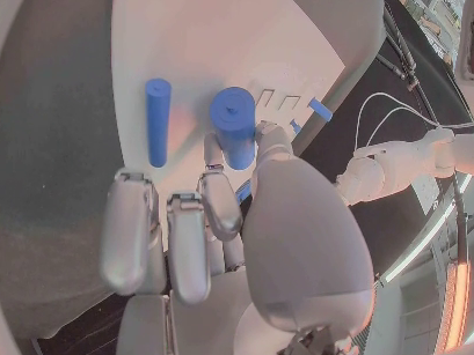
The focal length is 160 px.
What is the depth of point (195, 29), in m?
0.065
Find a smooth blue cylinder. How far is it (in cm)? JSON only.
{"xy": [158, 91], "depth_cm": 6.7}
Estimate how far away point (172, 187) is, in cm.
16.2
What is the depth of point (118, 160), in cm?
8.8
